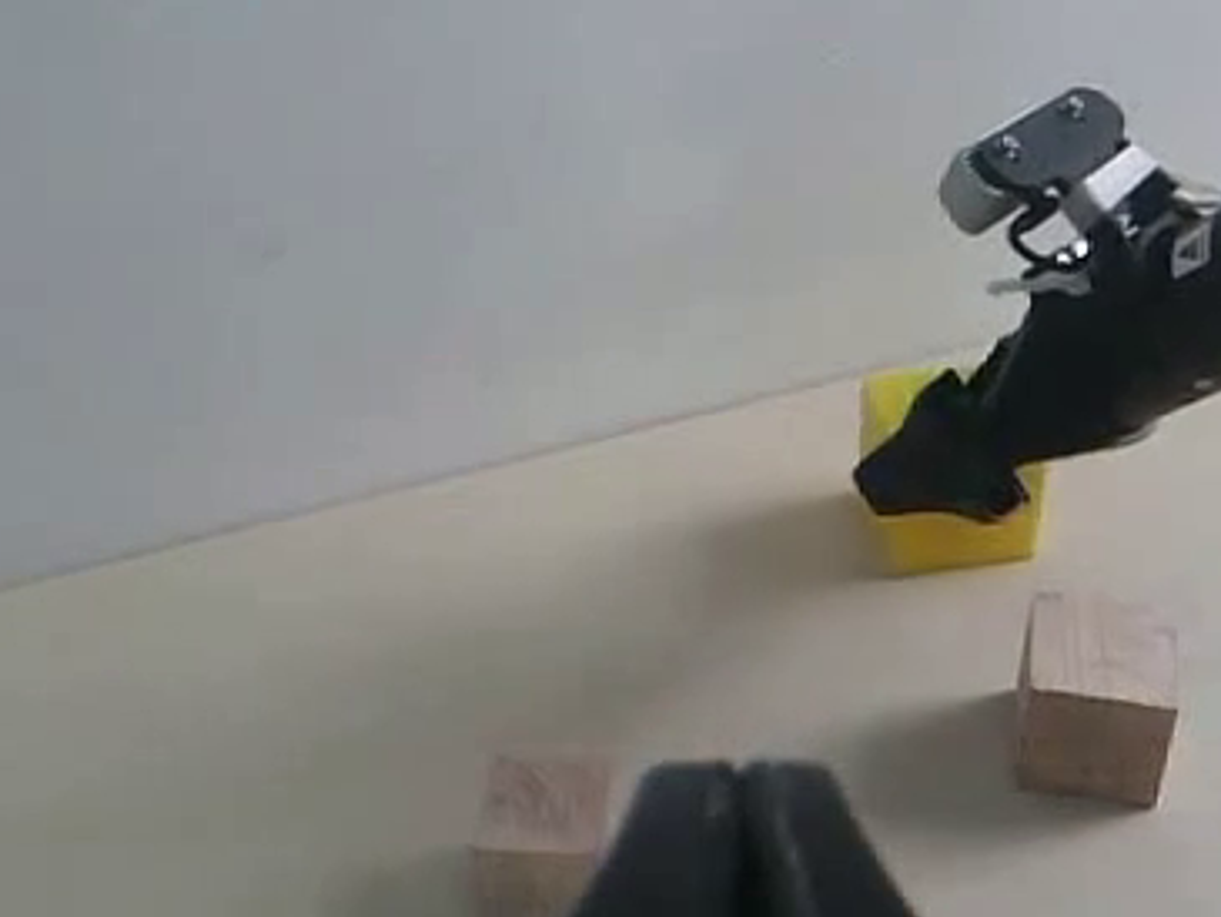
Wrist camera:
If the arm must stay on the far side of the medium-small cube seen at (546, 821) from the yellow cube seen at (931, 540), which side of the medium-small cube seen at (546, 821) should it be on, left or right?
left
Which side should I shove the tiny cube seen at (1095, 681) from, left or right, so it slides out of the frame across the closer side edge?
left
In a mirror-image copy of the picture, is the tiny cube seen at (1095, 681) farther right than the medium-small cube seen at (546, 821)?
no
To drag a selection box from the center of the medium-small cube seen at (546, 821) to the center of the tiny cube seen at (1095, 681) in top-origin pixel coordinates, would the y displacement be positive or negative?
negative
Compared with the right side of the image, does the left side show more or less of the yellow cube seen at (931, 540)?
less
